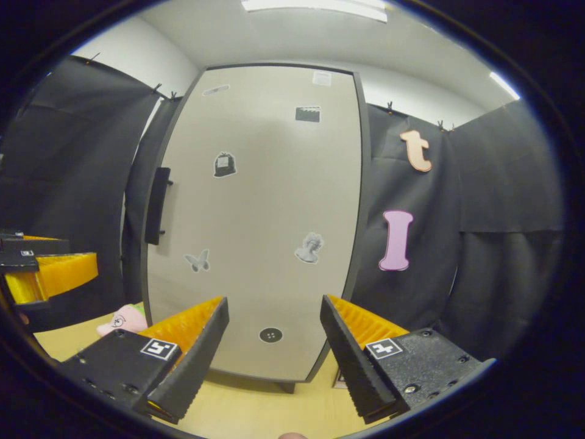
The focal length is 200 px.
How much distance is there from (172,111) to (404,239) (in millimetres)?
1465

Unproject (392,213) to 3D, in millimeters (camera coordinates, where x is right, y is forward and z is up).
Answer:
(419, 749, 32)

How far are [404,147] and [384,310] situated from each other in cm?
84.8

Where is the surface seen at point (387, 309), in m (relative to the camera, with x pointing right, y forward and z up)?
(0.424, 0.693, -0.429)

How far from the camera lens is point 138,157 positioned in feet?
2.612

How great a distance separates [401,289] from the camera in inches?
27.54

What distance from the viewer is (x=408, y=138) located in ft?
2.585

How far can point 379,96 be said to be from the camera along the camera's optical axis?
2.740 feet

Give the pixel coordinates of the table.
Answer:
[244, 408]

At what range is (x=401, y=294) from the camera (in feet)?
2.284

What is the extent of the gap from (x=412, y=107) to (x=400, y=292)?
1.125 metres

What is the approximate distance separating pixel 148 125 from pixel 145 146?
17.6 cm

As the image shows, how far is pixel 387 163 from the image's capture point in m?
0.785

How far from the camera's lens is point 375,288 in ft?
2.334

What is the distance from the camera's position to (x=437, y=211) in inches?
28.64

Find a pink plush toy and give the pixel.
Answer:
[124, 318]
